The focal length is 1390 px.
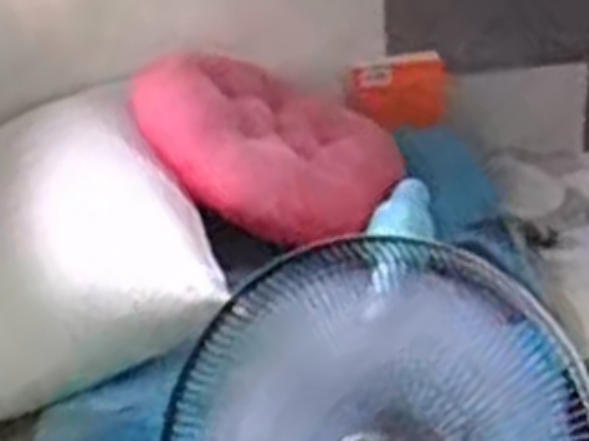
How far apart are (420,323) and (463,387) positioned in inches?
2.77

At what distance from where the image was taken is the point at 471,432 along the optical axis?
4.203ft

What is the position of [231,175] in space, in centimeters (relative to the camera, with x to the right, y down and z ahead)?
(-7.3, -5.2, 159.7)

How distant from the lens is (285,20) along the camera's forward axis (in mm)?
1925

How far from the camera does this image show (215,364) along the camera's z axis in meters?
1.381

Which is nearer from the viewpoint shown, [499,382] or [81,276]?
[499,382]

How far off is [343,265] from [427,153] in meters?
0.577

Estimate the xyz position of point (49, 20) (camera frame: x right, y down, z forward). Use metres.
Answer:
(-0.328, -0.268, 1.845)

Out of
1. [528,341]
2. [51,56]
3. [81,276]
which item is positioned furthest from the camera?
[51,56]

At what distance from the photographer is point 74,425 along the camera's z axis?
1.461 m

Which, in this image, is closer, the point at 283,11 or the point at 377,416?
the point at 377,416

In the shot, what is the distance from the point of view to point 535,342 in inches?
49.21

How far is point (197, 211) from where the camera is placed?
1635 mm

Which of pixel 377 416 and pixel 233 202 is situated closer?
pixel 377 416

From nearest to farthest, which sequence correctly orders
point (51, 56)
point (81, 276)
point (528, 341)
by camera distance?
1. point (528, 341)
2. point (81, 276)
3. point (51, 56)

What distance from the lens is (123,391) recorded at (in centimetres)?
148.0

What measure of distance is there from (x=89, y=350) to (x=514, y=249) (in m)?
0.528

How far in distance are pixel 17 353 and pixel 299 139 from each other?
48.8 cm

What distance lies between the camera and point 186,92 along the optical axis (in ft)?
5.405

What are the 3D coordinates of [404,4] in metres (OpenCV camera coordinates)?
(0.154, -0.303, 1.937)

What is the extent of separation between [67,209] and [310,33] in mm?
562

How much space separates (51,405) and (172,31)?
2.010 ft

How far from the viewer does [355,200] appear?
5.431 feet
